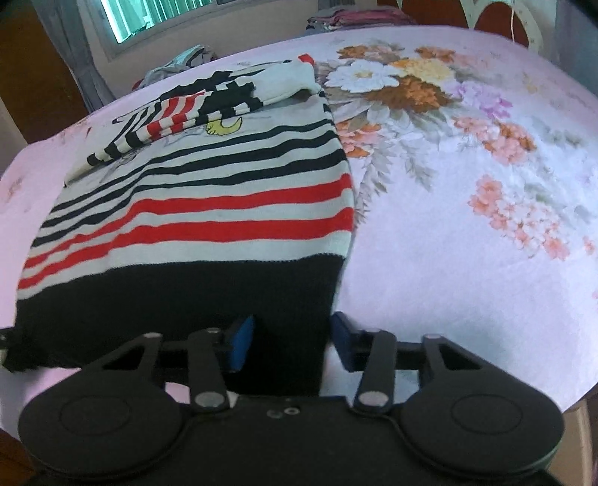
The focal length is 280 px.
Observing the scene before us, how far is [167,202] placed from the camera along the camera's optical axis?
231 mm

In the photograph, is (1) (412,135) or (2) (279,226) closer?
(2) (279,226)

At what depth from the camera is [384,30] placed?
53.3 centimetres

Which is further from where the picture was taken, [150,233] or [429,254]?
[150,233]

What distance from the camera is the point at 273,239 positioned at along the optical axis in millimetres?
193

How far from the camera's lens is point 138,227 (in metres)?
0.22

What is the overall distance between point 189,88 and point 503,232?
22.15 inches

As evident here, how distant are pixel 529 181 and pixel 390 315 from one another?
201 millimetres

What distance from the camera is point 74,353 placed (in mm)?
166

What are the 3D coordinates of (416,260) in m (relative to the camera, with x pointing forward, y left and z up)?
(0.169, -0.079, -0.003)

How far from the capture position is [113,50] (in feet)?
4.25

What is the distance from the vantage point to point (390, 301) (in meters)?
0.16

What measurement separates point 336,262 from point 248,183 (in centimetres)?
11.2

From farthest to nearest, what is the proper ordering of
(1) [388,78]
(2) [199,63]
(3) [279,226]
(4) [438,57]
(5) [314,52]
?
1. (2) [199,63]
2. (5) [314,52]
3. (4) [438,57]
4. (1) [388,78]
5. (3) [279,226]

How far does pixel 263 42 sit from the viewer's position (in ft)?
5.06

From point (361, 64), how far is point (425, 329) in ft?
1.49

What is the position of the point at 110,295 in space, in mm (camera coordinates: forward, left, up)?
(189, 151, -33)
